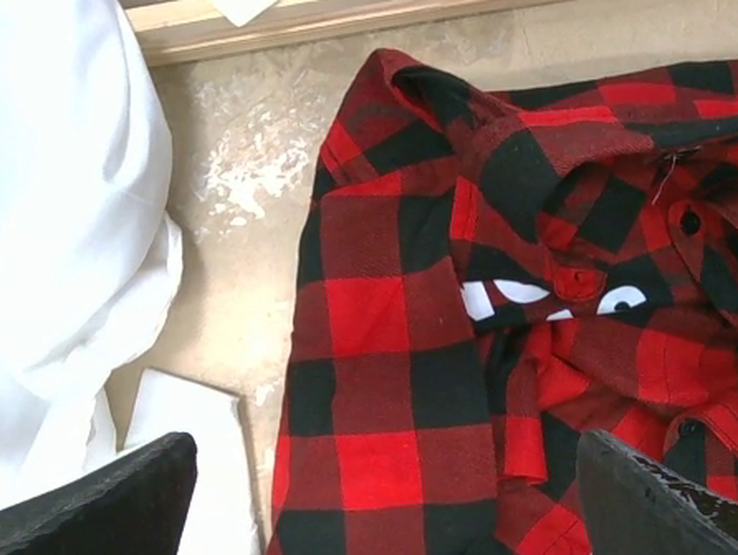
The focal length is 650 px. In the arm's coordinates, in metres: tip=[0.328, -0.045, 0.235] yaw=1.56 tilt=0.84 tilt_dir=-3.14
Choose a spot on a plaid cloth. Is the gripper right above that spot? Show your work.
Plaid cloth: at (679, 257)
Where the gripper would land: (403, 392)
Offset right in the picture ~ 0.142 m
Offset up in the picture ~ 0.069 m
Picture right, in the arm's axes = (cos(yaw), sin(yaw)) = (cos(1.56), sin(1.56)) = (0.011, 1.000)
Picture up, in the arm's axes = (-sin(yaw), cos(yaw)) = (-1.000, 0.011)
Move = offset right * picture right + offset up * picture up = 0.142 * (0.011, 1.000) + 0.069 * (-1.000, 0.011) = (-0.067, 0.143) m
New position = tip + move = (0.328, -0.045) + (-0.067, 0.143) = (0.261, 0.098) m
Length of the move = sqrt((-0.067)**2 + 0.143**2) = 0.158 m
Lined up (within 0.02 m)? 0.158 >= 0.02, so no
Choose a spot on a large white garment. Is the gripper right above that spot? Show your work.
Large white garment: at (32, 244)
Where the gripper would land: (403, 392)
Offset right in the picture ~ -0.179 m
Offset up in the picture ~ 0.071 m
Picture right, in the arm's axes = (cos(yaw), sin(yaw)) = (cos(1.56), sin(1.56)) = (0.011, 1.000)
Picture up, in the arm's axes = (-sin(yaw), cos(yaw)) = (-1.000, 0.011)
Move = offset right * picture right + offset up * picture up = -0.179 * (0.011, 1.000) + 0.071 * (-1.000, 0.011) = (-0.073, -0.178) m
New position = tip + move = (0.328, -0.045) + (-0.073, -0.178) = (0.255, -0.223) m
Length of the move = sqrt((-0.073)**2 + (-0.178)**2) = 0.192 m
Lined up (within 0.02 m)? 0.192 >= 0.02, so no
